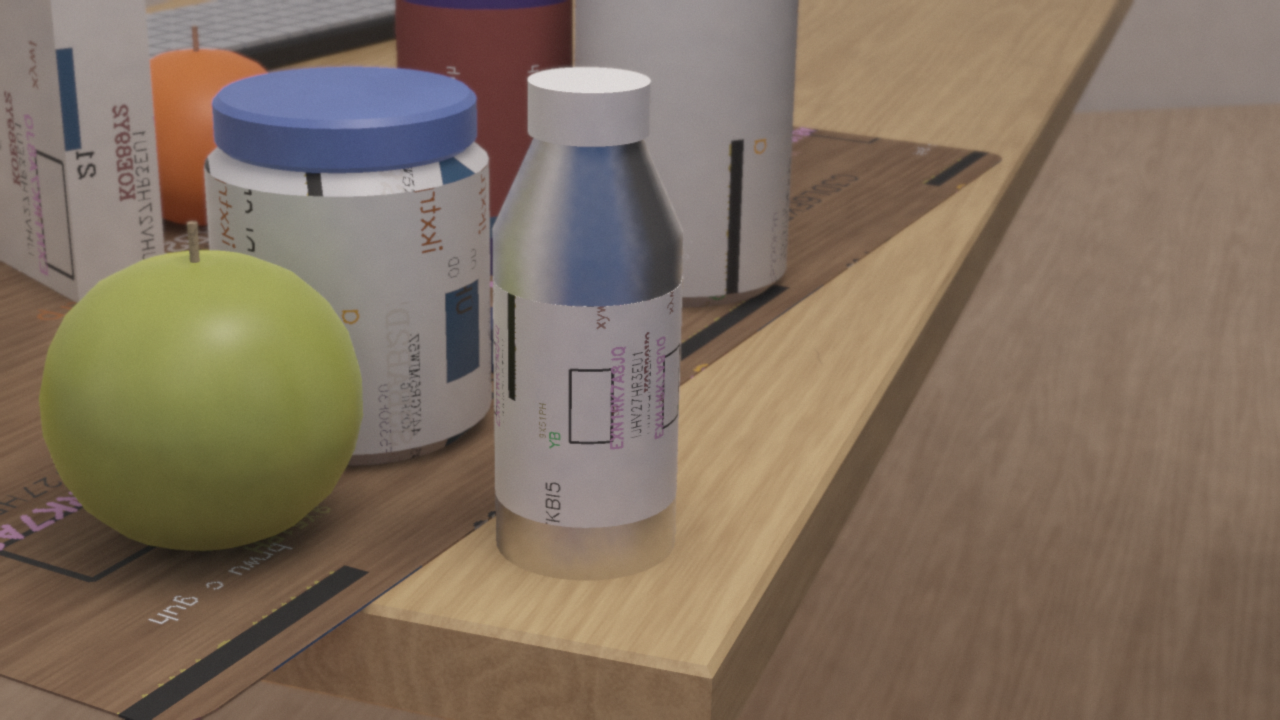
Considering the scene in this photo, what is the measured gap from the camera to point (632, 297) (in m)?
0.445

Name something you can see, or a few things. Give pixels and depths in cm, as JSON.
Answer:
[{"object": "bottle", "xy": [587, 336], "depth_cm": 44.5}]

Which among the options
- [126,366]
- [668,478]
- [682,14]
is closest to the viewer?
[126,366]

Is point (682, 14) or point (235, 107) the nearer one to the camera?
point (235, 107)

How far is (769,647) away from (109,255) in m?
0.310

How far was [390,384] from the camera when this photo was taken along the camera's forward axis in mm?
520

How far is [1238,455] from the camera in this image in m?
2.400

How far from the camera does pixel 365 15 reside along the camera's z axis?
1132 mm

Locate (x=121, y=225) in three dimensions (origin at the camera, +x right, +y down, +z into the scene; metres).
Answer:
(-0.187, -0.049, 0.662)

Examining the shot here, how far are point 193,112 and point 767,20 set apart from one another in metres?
0.233

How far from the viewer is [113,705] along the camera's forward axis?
40.7 centimetres

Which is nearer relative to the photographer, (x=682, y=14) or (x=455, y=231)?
(x=455, y=231)

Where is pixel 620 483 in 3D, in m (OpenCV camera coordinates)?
(-0.005, 0.031, 0.461)

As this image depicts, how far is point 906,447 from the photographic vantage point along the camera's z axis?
2.405 meters

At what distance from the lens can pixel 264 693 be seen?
1800 millimetres

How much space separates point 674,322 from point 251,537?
0.394 ft

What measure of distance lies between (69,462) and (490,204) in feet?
0.882

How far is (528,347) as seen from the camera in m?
0.451
